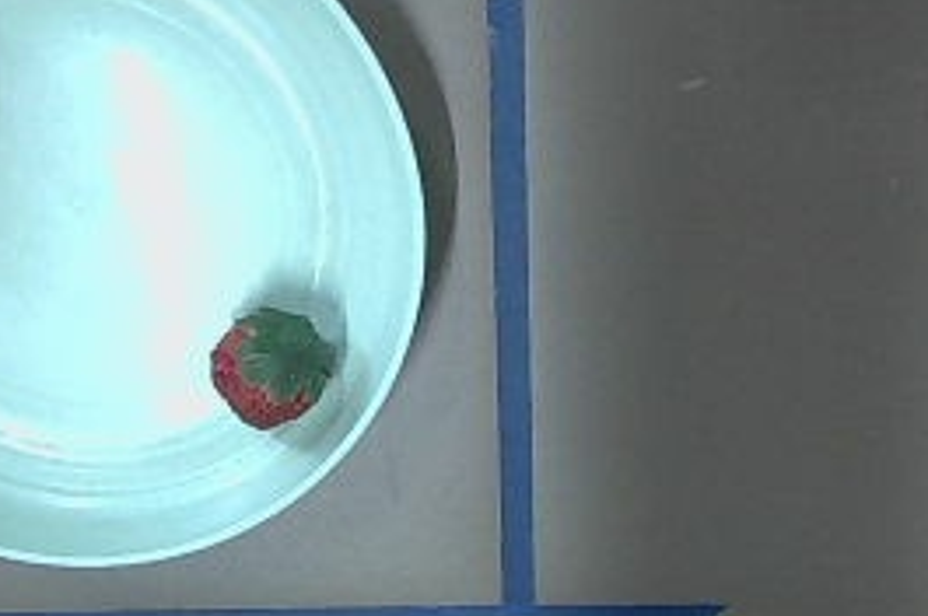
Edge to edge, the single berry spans 1.2in.
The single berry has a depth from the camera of 17.3in.
